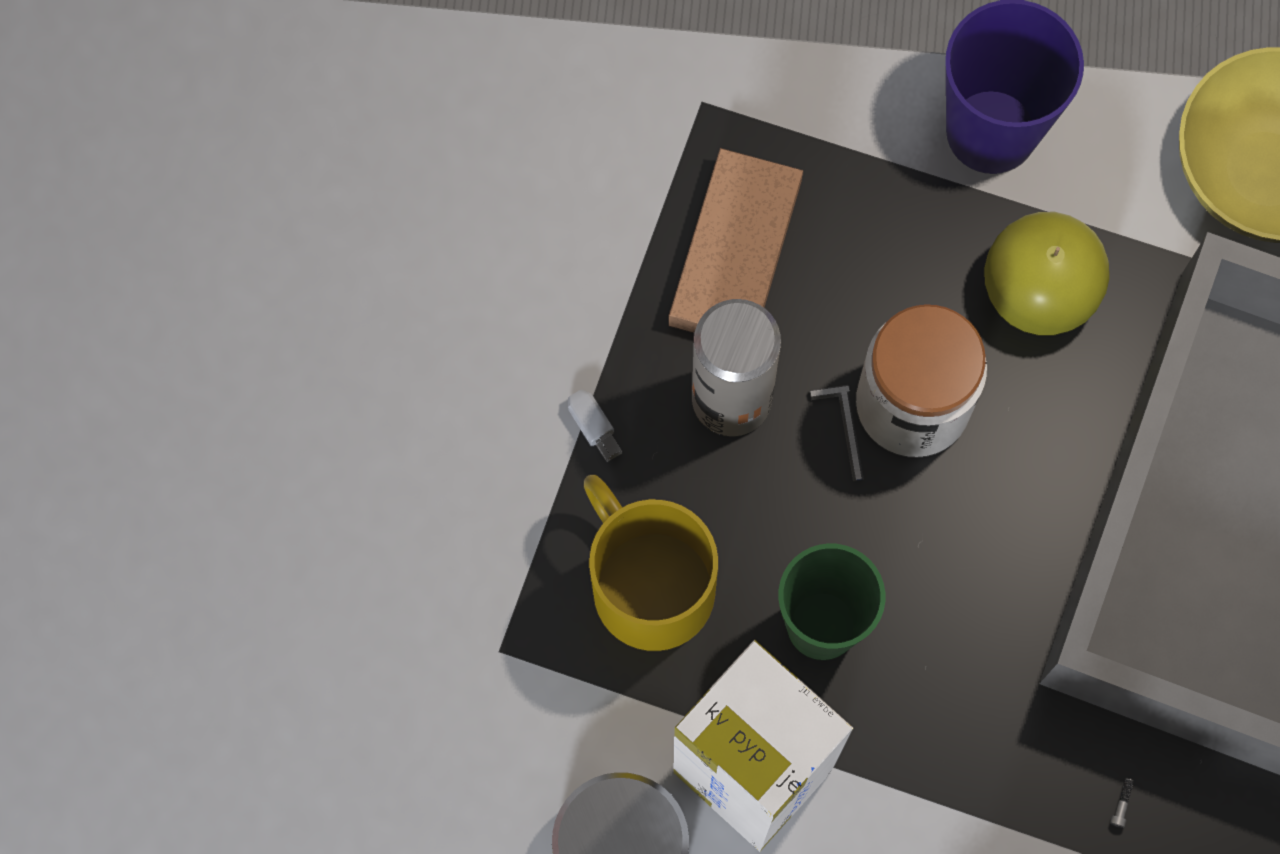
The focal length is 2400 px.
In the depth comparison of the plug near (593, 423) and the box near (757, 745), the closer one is the box.
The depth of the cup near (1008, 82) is one hundred sixty-three centimetres.
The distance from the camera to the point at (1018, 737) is one hundred fifty-three centimetres.
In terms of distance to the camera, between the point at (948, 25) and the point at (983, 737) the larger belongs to the point at (948, 25).
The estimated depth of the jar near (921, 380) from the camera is one hundred forty-nine centimetres.
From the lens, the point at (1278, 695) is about one hundred fifty-three centimetres away.
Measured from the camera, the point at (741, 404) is one hundred fifty-one centimetres away.
